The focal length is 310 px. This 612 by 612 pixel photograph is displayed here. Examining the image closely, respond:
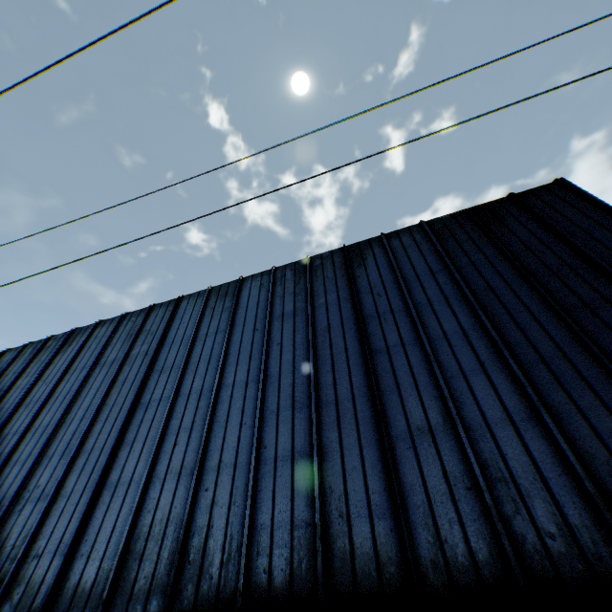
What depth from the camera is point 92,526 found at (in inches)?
278

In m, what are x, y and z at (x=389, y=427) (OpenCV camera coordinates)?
(1.73, 2.53, 6.34)

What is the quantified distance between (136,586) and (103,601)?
1.96 feet

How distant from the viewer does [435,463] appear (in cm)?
562

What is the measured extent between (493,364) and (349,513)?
419 centimetres

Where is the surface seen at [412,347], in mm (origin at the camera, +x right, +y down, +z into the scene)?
(2609, 1018, 7488)

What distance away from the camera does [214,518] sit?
626cm

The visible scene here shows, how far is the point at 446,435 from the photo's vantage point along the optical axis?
588 centimetres

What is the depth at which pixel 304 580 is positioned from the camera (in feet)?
16.7

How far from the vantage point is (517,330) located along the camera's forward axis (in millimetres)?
6879

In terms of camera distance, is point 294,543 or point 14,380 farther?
point 14,380

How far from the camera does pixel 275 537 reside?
18.6ft

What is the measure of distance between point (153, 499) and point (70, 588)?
2.04 metres

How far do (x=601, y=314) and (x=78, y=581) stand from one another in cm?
1225

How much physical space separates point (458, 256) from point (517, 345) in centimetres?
341

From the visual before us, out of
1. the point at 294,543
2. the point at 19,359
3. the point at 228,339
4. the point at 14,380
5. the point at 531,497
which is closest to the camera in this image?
the point at 531,497

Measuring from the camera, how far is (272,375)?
27.5 ft

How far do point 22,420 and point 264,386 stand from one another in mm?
9459

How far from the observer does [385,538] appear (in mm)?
5105

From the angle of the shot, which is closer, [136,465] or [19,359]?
[136,465]

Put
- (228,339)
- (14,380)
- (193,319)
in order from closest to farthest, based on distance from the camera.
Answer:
(228,339) < (193,319) < (14,380)

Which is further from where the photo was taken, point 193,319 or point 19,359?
point 19,359

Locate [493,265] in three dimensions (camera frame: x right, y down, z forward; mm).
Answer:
(5176, -1120, 8430)
